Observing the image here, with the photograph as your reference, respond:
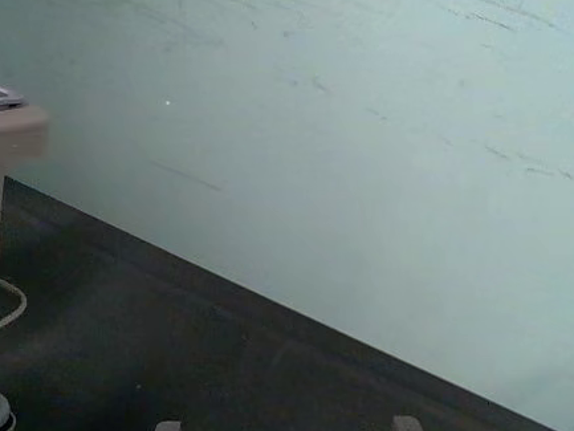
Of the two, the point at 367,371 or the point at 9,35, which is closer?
the point at 367,371

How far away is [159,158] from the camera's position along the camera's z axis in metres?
0.734

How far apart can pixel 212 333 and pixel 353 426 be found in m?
0.110

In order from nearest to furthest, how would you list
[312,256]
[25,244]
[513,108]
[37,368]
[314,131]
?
[37,368]
[25,244]
[513,108]
[314,131]
[312,256]

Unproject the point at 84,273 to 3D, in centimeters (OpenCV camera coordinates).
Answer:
(-14.7, 4.2, 36.7)

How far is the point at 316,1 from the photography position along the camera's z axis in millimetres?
627

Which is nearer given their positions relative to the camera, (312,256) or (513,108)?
(513,108)

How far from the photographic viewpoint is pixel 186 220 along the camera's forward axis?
2.469 feet

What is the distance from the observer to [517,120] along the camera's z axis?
2.015 feet

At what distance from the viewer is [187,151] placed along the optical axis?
2.364 feet

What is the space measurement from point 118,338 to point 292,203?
41.1 centimetres

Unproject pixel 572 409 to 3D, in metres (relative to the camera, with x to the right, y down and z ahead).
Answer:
(0.376, 0.257, 0.699)

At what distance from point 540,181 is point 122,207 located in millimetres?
560

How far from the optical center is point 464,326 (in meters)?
0.701

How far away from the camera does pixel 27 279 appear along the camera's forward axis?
0.344 metres

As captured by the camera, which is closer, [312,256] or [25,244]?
[25,244]

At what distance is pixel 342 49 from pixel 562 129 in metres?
0.263

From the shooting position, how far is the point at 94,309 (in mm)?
338

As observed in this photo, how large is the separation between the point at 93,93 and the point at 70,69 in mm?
46

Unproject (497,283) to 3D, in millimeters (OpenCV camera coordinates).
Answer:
(265, 86, 673)

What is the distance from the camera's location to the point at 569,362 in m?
0.681

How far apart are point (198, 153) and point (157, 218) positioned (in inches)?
4.83

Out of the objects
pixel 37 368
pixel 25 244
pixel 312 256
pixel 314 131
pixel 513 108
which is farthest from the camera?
pixel 312 256
